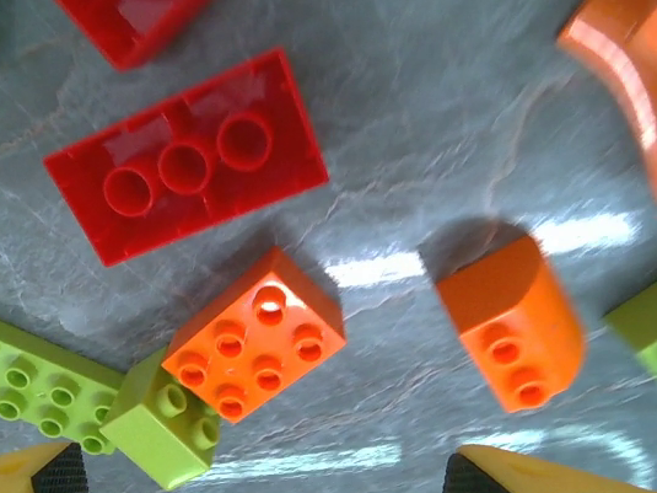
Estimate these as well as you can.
If you swept your eyes down from the top edge of the picture, which of the small green brick at (162,421) or the orange brick at (256,337) would you come to first?
Answer: the orange brick
If the image centre were the origin and the x-axis pointed left, would the small green brick at (162,421)'s x value be positive or negative?
Answer: positive
